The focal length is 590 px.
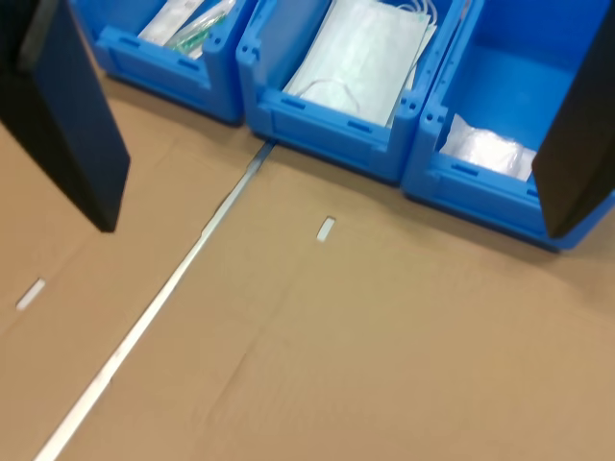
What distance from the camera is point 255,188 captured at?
51.8 centimetres

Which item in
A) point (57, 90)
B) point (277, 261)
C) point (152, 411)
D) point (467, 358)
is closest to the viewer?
point (57, 90)

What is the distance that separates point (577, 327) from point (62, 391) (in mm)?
377

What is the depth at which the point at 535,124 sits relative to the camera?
562 mm

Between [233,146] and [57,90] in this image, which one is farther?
[233,146]

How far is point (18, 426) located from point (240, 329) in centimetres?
15.5

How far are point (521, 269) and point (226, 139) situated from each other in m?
0.28

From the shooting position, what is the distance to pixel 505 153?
1.701ft

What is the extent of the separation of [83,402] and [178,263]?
0.12 metres

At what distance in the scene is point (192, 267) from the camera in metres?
0.47

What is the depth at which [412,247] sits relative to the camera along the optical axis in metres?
0.49

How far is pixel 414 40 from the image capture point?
59.6cm

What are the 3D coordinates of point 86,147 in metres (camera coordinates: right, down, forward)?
(-0.037, -0.014, 0.100)

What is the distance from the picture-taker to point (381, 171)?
1.669ft

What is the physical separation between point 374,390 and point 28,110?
1.206 ft

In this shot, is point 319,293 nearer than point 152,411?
No

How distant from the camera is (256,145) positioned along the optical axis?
0.55 metres

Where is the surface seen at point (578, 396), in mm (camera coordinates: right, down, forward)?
(192, 120, 428)

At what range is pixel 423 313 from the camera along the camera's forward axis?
457mm

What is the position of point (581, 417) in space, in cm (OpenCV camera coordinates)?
(19.0, 13.2, 41.9)

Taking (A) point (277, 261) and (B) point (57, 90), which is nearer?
(B) point (57, 90)

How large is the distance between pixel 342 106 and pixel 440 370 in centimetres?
25.2

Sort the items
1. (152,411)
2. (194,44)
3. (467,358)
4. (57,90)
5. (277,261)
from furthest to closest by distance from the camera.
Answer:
(194,44), (277,261), (467,358), (152,411), (57,90)
